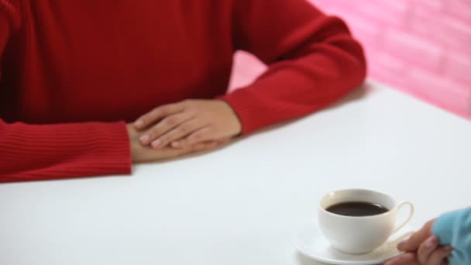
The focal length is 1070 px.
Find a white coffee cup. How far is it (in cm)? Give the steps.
Position in the image: (359, 225)
Edges: (319, 224), (411, 216)
Size in the image = √((411 - 319)² + (224 - 216)²) = 92 px
Real size ≈ 10.6 cm
Depth = focal length × real size / size in the image = 1070 × 10.6 / 92 = 123.3 cm
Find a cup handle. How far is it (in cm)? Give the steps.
Position in the image: (408, 217)
Edges: (393, 233), (409, 202)
Size in the image = √((409 - 393)² + (233 - 202)²) = 35 px
Real size ≈ 4.1 cm
Depth = focal length × real size / size in the image = 1070 × 4.1 / 35 = 125.3 cm
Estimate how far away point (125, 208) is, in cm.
137.9
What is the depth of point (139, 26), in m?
1.686
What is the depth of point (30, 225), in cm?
133.5
